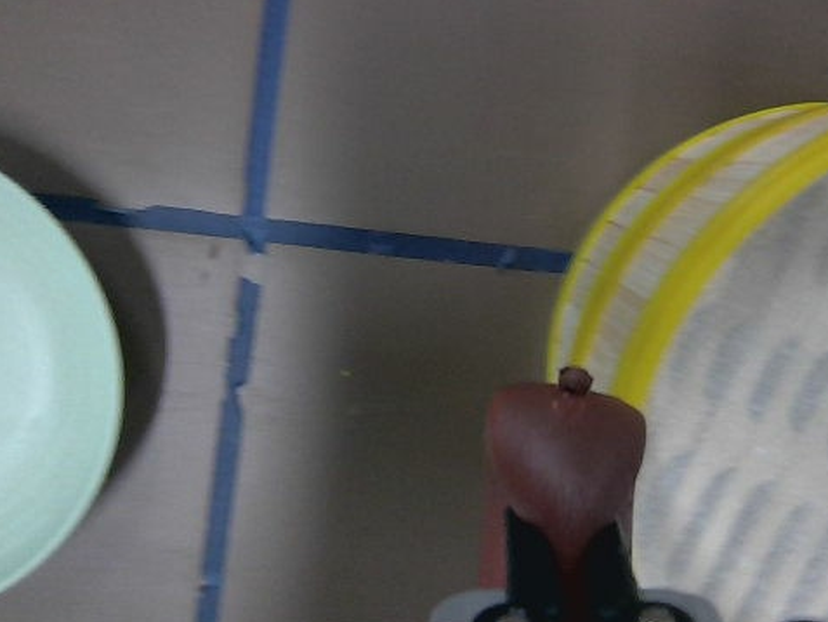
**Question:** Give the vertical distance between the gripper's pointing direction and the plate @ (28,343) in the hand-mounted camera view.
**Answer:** 0.4 inches up

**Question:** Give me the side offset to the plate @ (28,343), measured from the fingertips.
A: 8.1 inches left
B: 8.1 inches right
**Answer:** A

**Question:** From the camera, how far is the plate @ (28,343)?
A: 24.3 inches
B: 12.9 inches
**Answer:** B

